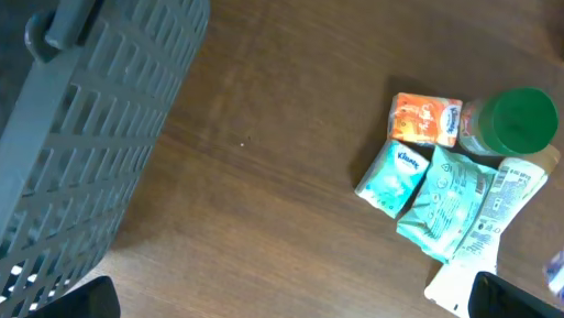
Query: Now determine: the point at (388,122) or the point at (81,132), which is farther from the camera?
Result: the point at (388,122)
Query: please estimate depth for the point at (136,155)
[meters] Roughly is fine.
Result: roughly 0.36 m
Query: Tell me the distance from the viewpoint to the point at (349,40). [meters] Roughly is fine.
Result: roughly 0.42 m
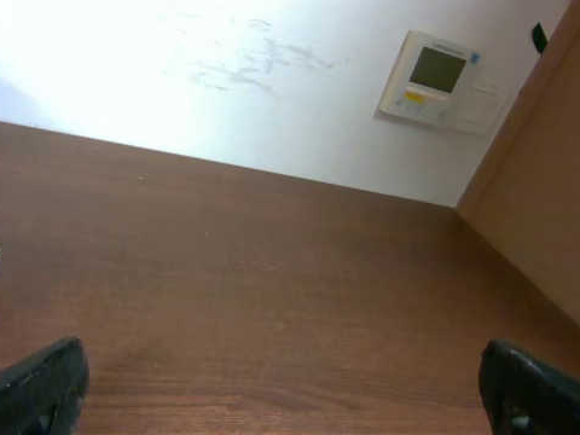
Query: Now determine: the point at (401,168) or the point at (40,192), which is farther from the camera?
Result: the point at (401,168)
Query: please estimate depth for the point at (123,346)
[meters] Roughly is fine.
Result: roughly 0.28 m
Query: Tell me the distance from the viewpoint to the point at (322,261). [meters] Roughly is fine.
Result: roughly 0.47 m
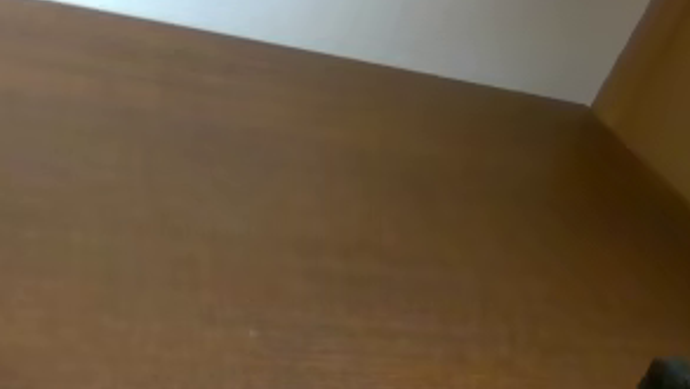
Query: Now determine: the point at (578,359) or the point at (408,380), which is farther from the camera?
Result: the point at (578,359)
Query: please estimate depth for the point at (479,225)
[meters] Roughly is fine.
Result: roughly 0.52 m
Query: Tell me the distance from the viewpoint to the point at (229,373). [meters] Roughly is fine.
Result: roughly 0.34 m
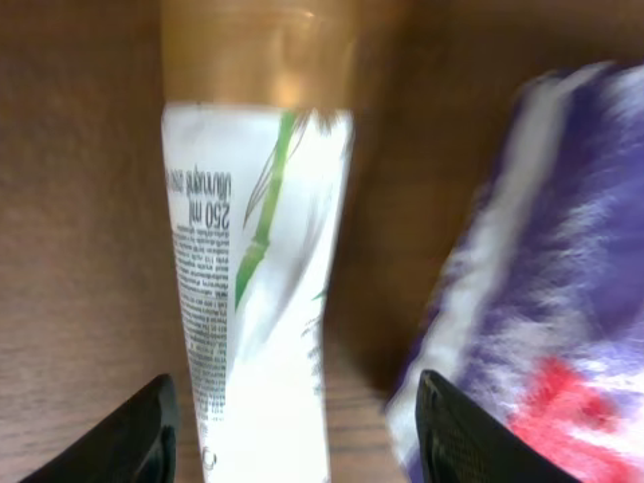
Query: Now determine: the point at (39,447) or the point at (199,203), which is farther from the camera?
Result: the point at (39,447)
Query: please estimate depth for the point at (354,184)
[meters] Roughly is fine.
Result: roughly 0.15 m
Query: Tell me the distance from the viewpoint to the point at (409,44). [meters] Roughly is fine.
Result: roughly 0.14 m
